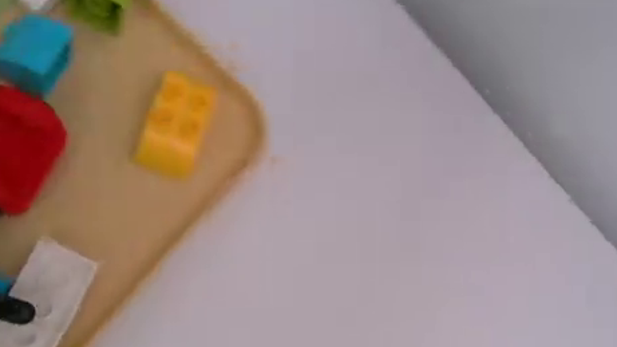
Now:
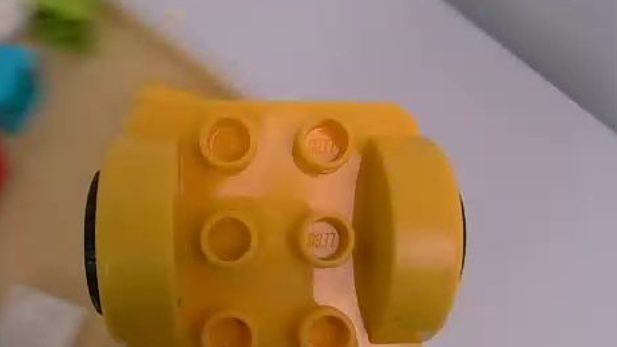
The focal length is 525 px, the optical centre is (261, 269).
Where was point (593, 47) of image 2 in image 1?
[534, 93]
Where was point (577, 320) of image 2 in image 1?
[492, 317]
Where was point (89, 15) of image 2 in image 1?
[126, 2]
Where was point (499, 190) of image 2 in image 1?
[447, 203]
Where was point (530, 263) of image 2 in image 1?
[463, 266]
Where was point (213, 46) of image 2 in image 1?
[225, 42]
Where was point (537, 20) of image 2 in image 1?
[494, 63]
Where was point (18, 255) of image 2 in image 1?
[40, 210]
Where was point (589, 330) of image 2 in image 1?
[500, 325]
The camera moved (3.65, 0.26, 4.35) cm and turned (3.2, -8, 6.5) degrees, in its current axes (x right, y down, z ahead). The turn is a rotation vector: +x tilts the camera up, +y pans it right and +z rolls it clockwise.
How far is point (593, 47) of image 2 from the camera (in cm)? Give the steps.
Same point in image 1: (534, 93)
Lens distortion: small
Corrected for the turn = (534, 93) rotated by (-3.2, 8, -6.5) degrees = (606, 76)
Shift in y = 76 - 47 = 29 px
Pixels from centre = 76 - 269 = -193 px
Depth = (focal length * move down - pixels from centre * move ahead) / shift = (525 * 0.26 - (-193) * 4.35) / 29 = (136.5 - (-839.55)) / 29 = 976.05 / 29 = 33.7 cm
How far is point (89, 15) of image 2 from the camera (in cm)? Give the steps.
Same point in image 1: (126, 2)
Lens distortion: small
Corrected for the turn = (126, 2) rotated by (-3.2, 8, -6.5) degrees = (178, 57)
Shift in x = 178 - 89 = 89 px
Pixels from centre = 178 - 261 = -83 px
Depth = (focal length * move right - pixels from centre * move ahead) / shift = (525 * 3.65 - (-83) * 4.35) / 89 = (1916.25 - (-361.05)) / 89 = 2277.3 / 89 = 25.6 cm
